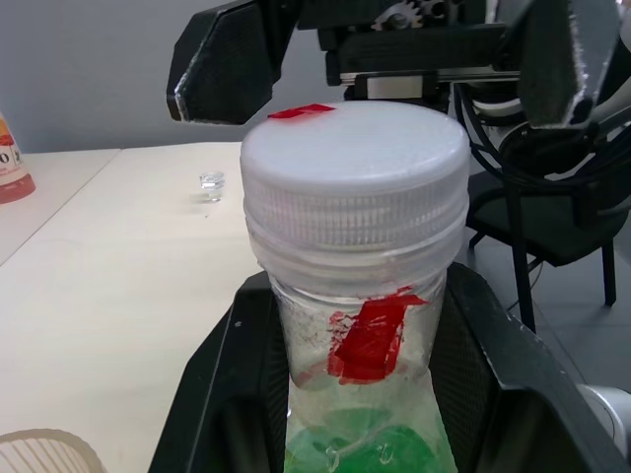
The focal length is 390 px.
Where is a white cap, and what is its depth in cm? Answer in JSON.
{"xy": [362, 179], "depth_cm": 5.3}
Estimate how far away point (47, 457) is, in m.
0.137
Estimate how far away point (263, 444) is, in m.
0.061
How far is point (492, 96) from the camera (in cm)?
21.4
